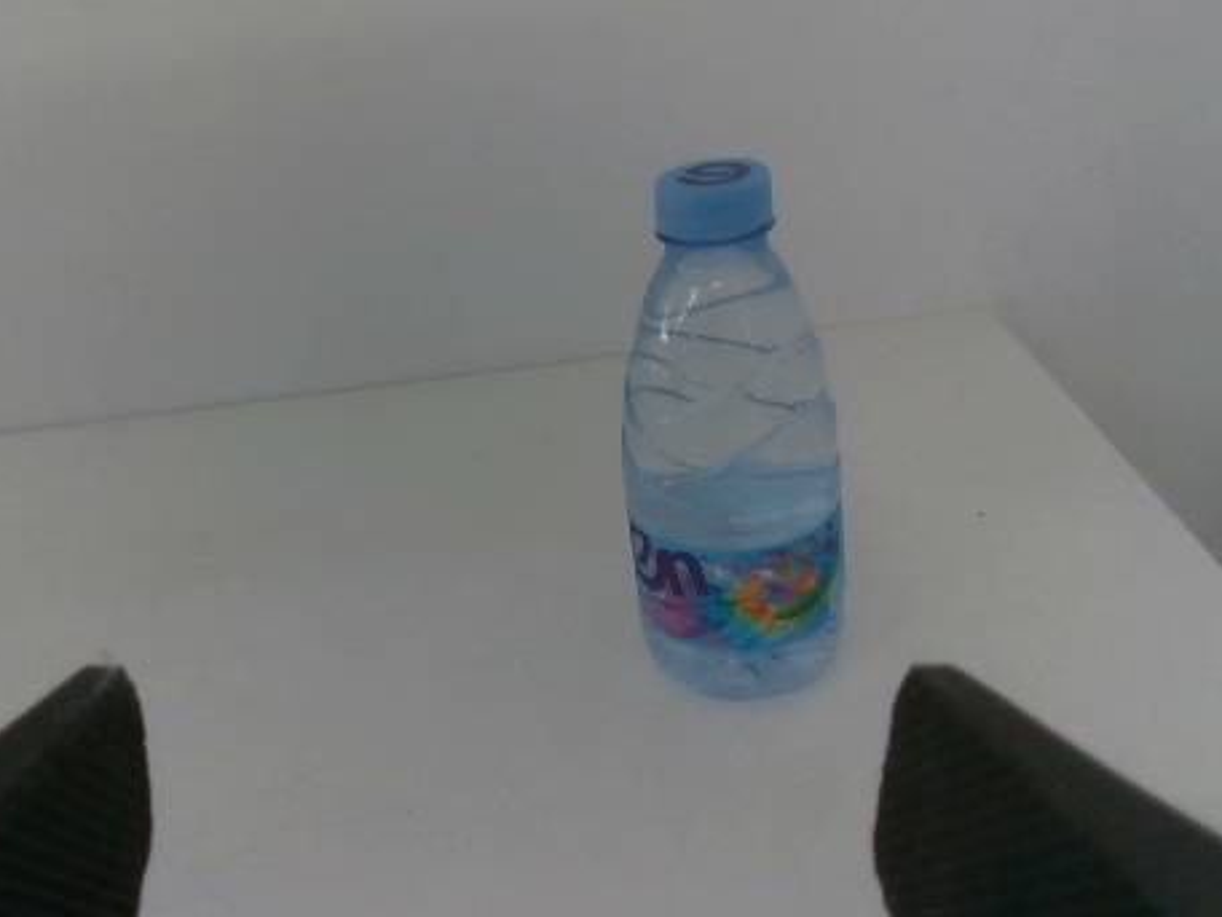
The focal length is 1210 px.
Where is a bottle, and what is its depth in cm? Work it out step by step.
Position in the image: (732, 483)
Edge pixels: (702, 162), (753, 696)
Span in the image = sqrt((753 - 702)^2 + (696 - 162)^2) = 536 px
True span ≈ 16.1 cm
Depth = focal length * true span / span in the image = 1210 * 16.1 / 536 = 36.3 cm
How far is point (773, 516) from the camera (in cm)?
34.0
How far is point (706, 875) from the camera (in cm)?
32.4
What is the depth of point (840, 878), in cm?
31.5
